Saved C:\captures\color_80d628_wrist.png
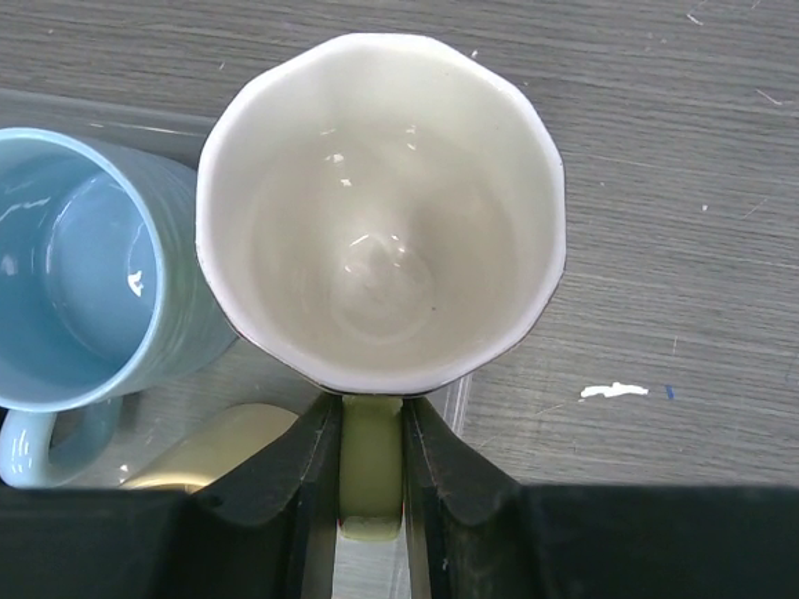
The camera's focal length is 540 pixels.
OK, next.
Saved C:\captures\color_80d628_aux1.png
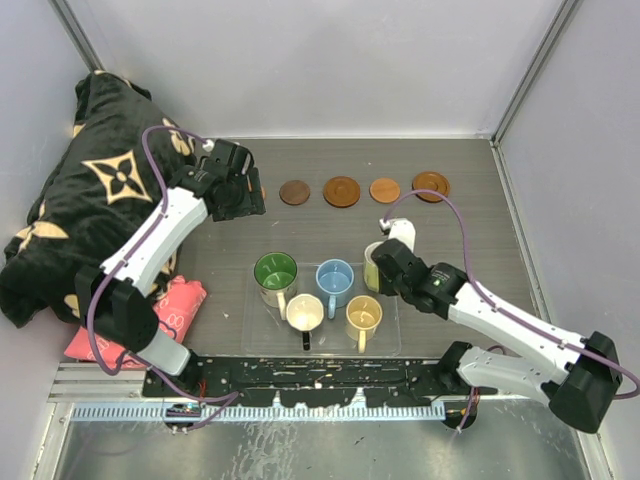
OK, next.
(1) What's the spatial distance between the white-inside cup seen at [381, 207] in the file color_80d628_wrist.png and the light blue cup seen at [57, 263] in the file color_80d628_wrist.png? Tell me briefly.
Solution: Estimated: 17.3 centimeters.
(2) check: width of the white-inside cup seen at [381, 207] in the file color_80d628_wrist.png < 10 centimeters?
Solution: yes
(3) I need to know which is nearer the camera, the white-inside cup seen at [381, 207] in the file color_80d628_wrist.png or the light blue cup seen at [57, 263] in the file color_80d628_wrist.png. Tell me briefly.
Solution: The white-inside cup, by the look of it.
